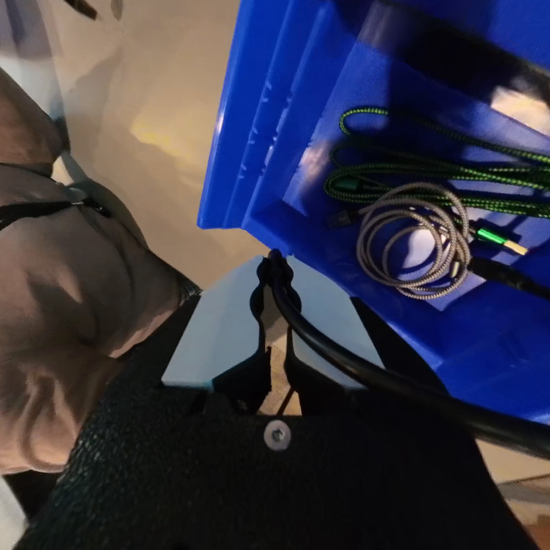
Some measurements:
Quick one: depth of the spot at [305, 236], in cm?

21.2 cm

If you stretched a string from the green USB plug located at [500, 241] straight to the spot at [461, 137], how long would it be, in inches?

2.8 in

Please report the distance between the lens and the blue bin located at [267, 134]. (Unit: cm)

15.3 cm

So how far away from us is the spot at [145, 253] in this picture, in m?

0.401 m

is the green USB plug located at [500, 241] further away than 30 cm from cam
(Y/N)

N

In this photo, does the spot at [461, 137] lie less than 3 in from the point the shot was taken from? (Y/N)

N

